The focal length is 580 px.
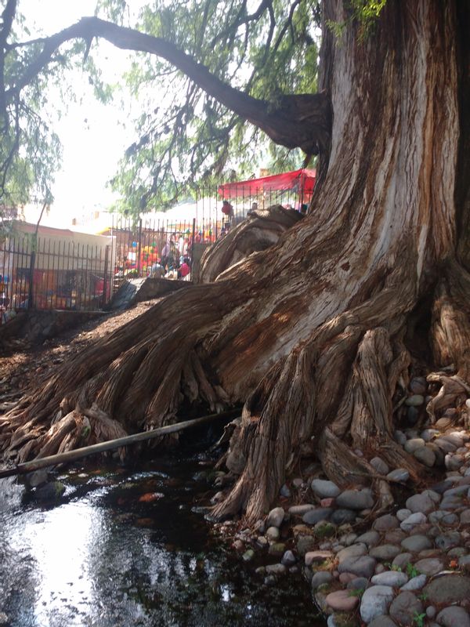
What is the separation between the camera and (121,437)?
5.54 meters

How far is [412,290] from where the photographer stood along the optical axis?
6.34 m

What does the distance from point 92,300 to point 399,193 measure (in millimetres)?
7660

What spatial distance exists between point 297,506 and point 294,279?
3.30 m

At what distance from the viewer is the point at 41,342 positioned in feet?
35.3

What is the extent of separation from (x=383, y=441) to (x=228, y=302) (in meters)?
2.97

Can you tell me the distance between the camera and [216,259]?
27.4ft

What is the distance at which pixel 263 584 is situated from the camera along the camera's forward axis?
134 inches

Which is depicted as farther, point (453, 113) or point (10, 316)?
point (10, 316)

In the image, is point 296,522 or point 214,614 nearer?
point 214,614

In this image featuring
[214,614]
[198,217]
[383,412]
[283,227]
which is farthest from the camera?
[198,217]

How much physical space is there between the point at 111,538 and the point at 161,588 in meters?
0.80

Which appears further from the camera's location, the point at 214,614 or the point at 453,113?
the point at 453,113

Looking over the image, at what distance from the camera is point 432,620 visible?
263cm

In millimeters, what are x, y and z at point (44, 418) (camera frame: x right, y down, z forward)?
(-2056, 1136, 6273)

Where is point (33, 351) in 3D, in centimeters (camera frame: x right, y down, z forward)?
(-357, 67, 1030)

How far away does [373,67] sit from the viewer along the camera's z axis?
730 cm

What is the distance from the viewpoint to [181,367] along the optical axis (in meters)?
6.46

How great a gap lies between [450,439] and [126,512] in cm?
255

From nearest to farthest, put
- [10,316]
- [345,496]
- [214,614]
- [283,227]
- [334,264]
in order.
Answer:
[214,614], [345,496], [334,264], [283,227], [10,316]

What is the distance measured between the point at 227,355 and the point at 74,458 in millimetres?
2245

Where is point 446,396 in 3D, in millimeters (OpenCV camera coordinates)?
(1784, 698, 4918)

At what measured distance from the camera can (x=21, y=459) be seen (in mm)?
5586
